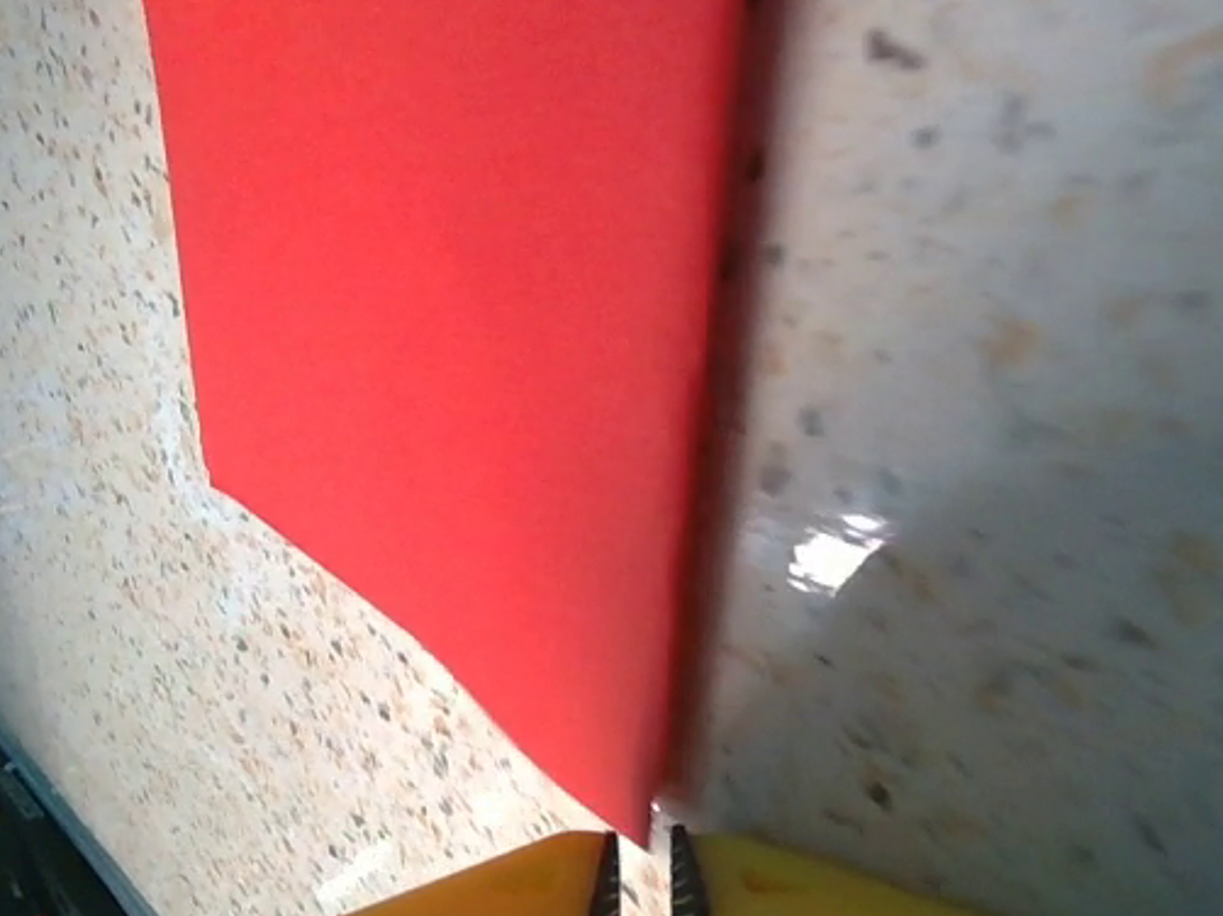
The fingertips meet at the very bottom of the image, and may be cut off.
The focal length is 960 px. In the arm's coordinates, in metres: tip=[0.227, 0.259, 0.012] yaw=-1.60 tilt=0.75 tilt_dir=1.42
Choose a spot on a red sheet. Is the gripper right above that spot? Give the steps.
Red sheet: at (447, 137)
Going straight down, the gripper lands at: (685, 847)
Error right in the picture ≈ -0.025 m
Error up in the picture ≈ 0.067 m
Picture right, in the arm's axes = (cos(yaw), sin(yaw)) = (cos(-1.60), sin(-1.60)) = (-0.029, -1.000)
Picture up, in the arm's axes = (-sin(yaw), cos(yaw)) = (1.000, -0.029)
Move = error right × picture right + error up × picture up = -0.025 × (-0.029, -1.000) + 0.067 × (1.000, -0.029) = (0.068, 0.023) m
New position = tip + move = (0.227, 0.259) + (0.068, 0.023) = (0.295, 0.282) m
Distance to move = √(0.068² + 0.023²) = 0.072 m
Lined up (within 0.02 m)? 0.072 ≥ 0.02, so no
